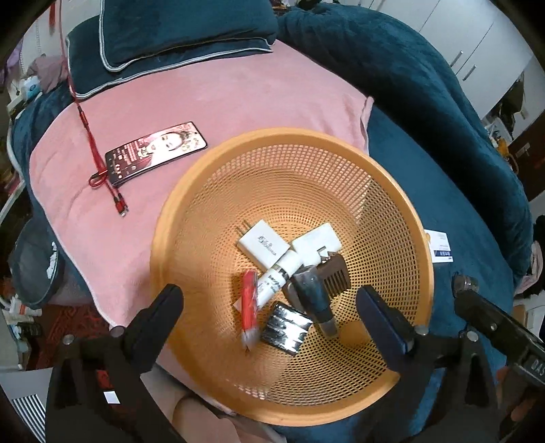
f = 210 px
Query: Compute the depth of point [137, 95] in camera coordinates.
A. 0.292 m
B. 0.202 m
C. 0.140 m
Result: A. 0.292 m
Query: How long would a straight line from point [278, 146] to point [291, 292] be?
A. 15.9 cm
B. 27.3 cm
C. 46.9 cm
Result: A. 15.9 cm
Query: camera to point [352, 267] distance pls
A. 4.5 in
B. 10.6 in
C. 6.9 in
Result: B. 10.6 in
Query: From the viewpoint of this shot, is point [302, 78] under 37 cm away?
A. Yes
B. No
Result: B. No
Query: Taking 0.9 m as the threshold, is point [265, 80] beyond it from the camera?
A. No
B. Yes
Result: A. No
